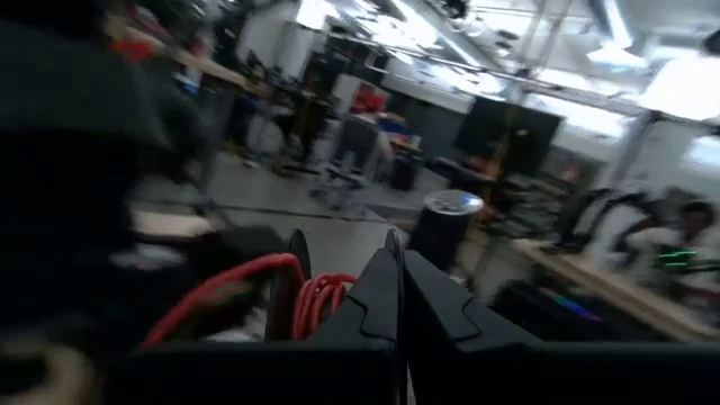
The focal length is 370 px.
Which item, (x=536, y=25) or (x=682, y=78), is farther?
(x=536, y=25)

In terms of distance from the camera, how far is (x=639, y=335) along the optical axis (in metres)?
1.794

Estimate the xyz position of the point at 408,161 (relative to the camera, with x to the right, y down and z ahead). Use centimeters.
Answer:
(68.0, -64.2, 543.8)

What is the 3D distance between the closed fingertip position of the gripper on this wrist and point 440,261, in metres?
0.797

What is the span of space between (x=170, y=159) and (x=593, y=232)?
9.139 ft

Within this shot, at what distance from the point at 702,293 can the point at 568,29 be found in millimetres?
3267

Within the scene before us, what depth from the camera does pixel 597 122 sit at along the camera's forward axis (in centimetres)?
408.0

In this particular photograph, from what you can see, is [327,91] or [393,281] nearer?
[393,281]

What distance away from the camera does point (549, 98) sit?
14.343 ft

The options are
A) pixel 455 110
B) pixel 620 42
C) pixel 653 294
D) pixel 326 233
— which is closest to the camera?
pixel 653 294

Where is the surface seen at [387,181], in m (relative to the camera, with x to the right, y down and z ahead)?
(0.368, -0.346, 5.533)

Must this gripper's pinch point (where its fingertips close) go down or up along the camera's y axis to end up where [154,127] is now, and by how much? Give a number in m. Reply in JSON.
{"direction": "up", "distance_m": 0.044}

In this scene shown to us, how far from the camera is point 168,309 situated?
141mm

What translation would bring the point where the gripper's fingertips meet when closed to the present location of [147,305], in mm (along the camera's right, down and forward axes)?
(-92, 20, 28)

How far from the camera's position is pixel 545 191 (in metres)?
4.311

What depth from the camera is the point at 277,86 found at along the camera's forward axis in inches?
158.44

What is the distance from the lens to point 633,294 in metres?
1.927

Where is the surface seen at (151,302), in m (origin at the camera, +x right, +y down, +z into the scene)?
(-0.081, 0.037, 0.138)

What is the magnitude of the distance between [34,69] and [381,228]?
12.328 feet

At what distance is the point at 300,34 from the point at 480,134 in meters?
3.319

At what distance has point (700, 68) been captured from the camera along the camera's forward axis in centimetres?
347.1

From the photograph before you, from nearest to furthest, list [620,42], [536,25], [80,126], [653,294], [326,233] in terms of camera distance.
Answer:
[80,126] < [653,294] < [326,233] < [620,42] < [536,25]

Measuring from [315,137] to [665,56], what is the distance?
3.783m

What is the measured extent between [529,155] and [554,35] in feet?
9.355

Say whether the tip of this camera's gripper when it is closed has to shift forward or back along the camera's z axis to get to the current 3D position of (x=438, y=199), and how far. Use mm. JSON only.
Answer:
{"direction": "forward", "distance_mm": 796}

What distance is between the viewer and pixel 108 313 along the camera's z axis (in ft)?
0.422

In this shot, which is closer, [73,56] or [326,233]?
[73,56]
